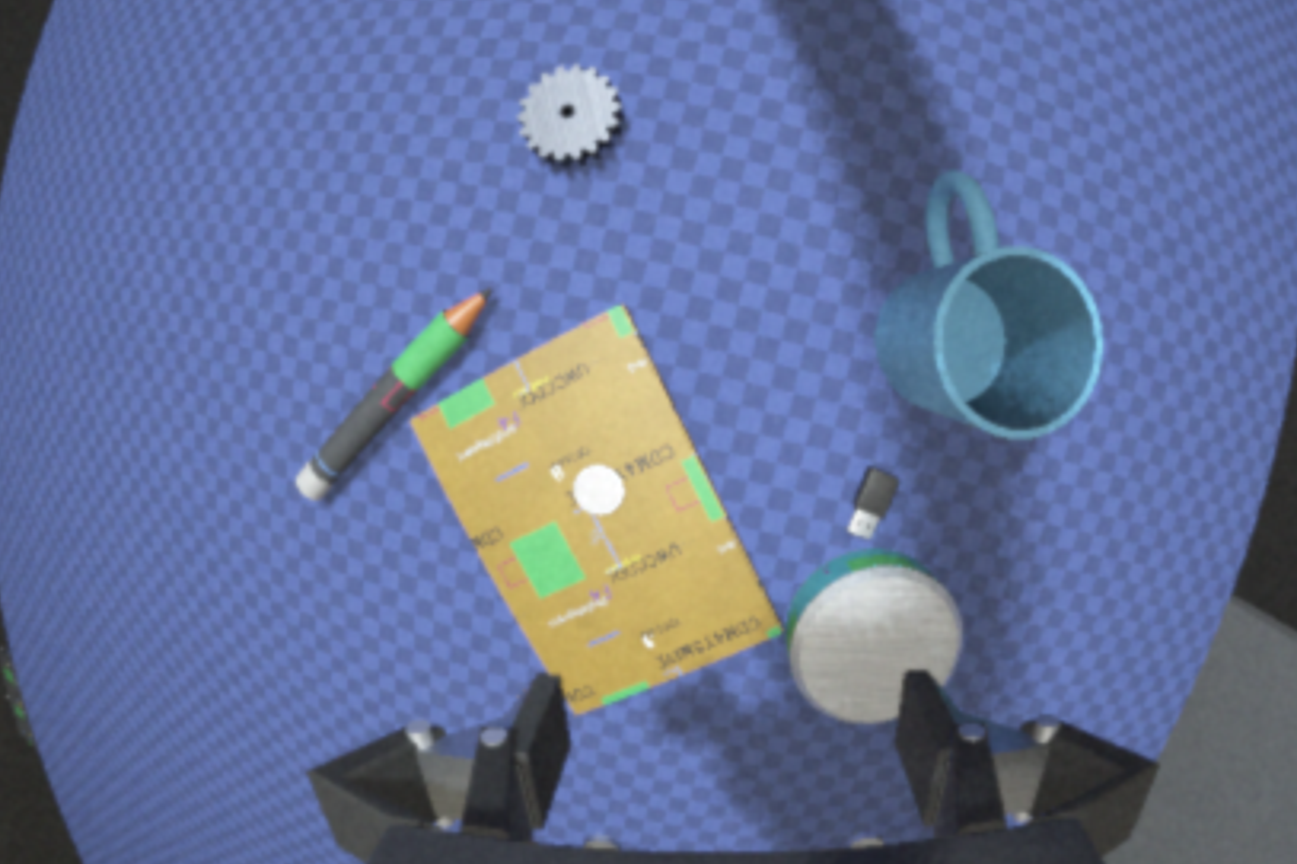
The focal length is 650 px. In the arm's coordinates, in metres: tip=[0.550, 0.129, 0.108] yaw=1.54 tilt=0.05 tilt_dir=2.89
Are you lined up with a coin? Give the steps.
Coin: at (597, 489)
Where the gripper would land: (726, 498)
Error right in the image ≈ -0.059 m
Error up in the image ≈ 0.009 m
Image right, in the arm's axes = (cos(yaw), sin(yaw)) = (cos(1.54), sin(1.54)) = (0.031, 1.000)
Image up, in the arm's axes = (-sin(yaw), cos(yaw)) = (-1.000, 0.031)
Move = error right × image right + error up × image up = -0.059 × (0.031, 1.000) + 0.009 × (-1.000, 0.031) = (-0.011, -0.059) m
Target = tip + move = (0.550, 0.129) + (-0.011, -0.059) = (0.539, 0.070) m
Distance to move = √((-0.011)² + (-0.059)²) = 0.060 m
Lined up (within 0.02 m)? 0.060 ≥ 0.02, so no
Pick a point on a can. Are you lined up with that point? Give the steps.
Can: at (868, 632)
Where the gripper would land: (726, 498)
Error right in the image ≈ 0.065 m
Error up in the image ≈ -0.057 m
Image right, in the arm's axes = (cos(yaw), sin(yaw)) = (cos(1.54), sin(1.54)) = (0.031, 1.000)
Image up, in the arm's axes = (-sin(yaw), cos(yaw)) = (-1.000, 0.031)
Move = error right × image right + error up × image up = 0.065 × (0.031, 1.000) + (-0.057) × (-1.000, 0.031) = (0.059, 0.063) m
Target = tip + move = (0.550, 0.129) + (0.059, 0.063) = (0.609, 0.192) m
Distance to move = √(0.059² + 0.063²) = 0.086 m
Lined up (within 0.02 m)? 0.086 ≥ 0.02, so no
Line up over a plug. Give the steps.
Plug: at (871, 502)
Where the gripper would land: (726, 498)
Error right in the image ≈ 0.069 m
Error up in the image ≈ -0.001 m
Image right, in the arm's axes = (cos(yaw), sin(yaw)) = (cos(1.54), sin(1.54)) = (0.031, 1.000)
Image up, in the arm's axes = (-sin(yaw), cos(yaw)) = (-1.000, 0.031)
Move = error right × image right + error up × image up = 0.069 × (0.031, 1.000) + (-0.001) × (-1.000, 0.031) = (0.003, 0.069) m
Target = tip + move = (0.550, 0.129) + (0.003, 0.069) = (0.553, 0.198) m
Distance to move = √(0.003² + 0.069²) = 0.069 m
Already lined up (within 0.02 m)? 0.069 ≥ 0.02, so no
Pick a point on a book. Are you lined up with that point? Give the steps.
Book: at (584, 565)
Where the gripper would land: (726, 498)
Error right in the image ≈ -0.068 m
Error up in the image ≈ -0.029 m
Image right, in the arm's axes = (cos(yaw), sin(yaw)) = (cos(1.54), sin(1.54)) = (0.031, 1.000)
Image up, in the arm's axes = (-sin(yaw), cos(yaw)) = (-1.000, 0.031)
Move = error right × image right + error up × image up = -0.068 × (0.031, 1.000) + (-0.029) × (-1.000, 0.031) = (0.027, -0.069) m
Target = tip + move = (0.550, 0.129) + (0.027, -0.069) = (0.577, 0.060) m
Distance to move = √(0.027² + (-0.069)²) = 0.074 m
Lined up (within 0.02 m)? 0.074 ≥ 0.02, so no
